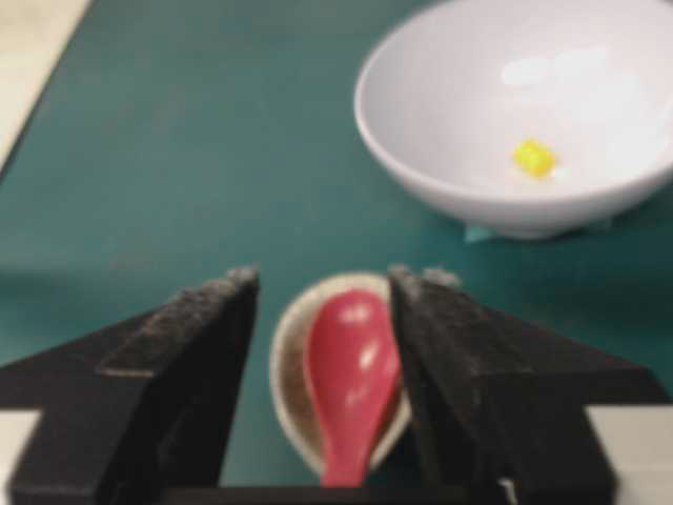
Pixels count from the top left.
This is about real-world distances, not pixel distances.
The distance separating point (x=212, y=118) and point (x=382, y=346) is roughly 24.9 cm.
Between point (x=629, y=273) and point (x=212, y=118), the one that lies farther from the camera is point (x=212, y=118).
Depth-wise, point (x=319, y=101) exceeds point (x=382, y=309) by 16.8 cm.
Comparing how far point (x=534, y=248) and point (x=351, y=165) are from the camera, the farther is point (x=351, y=165).
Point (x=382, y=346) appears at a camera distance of 27.2 cm.
